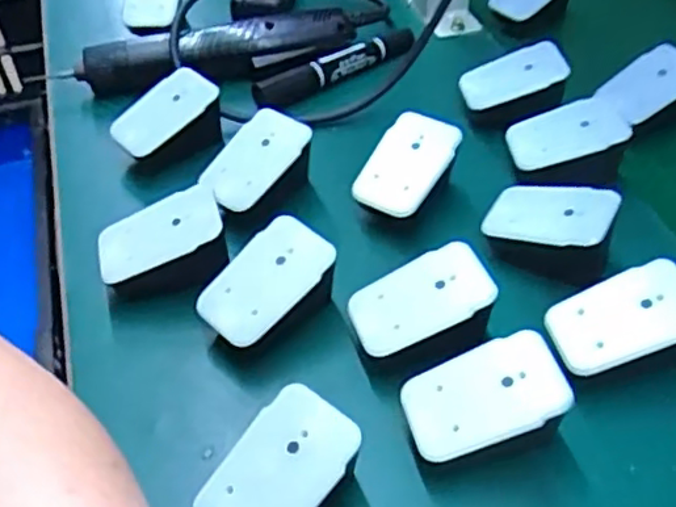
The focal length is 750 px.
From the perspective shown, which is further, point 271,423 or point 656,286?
point 656,286

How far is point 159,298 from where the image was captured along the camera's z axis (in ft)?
1.315

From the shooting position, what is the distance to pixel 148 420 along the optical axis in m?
0.366

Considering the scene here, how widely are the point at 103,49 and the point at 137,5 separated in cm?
6.6

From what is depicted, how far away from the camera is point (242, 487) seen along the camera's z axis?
0.998ft

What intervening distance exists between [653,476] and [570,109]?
23.1cm

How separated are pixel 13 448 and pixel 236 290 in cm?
15.3

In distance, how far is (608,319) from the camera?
14.00 inches

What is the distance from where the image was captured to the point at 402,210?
427mm

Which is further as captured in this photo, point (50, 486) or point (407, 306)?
point (407, 306)

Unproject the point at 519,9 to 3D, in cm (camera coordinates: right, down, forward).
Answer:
(14.6, -19.7, 59.8)

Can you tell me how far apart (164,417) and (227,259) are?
0.084 meters

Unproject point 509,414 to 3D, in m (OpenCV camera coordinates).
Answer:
(0.073, 0.068, 0.315)

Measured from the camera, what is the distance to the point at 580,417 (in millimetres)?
343

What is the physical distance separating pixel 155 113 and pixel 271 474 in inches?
10.57

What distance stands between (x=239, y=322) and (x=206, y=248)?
46 mm

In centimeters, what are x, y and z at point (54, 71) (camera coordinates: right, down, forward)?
(-20.8, -13.4, 55.6)

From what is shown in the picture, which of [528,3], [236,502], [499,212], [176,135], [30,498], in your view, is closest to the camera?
[30,498]

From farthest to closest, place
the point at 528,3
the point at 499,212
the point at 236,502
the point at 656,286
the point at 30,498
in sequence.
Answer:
1. the point at 528,3
2. the point at 499,212
3. the point at 656,286
4. the point at 236,502
5. the point at 30,498

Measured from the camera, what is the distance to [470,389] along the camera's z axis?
1.078ft

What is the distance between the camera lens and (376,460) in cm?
34.4

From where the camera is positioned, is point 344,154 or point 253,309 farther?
point 344,154

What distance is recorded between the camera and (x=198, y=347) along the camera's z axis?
15.20 inches
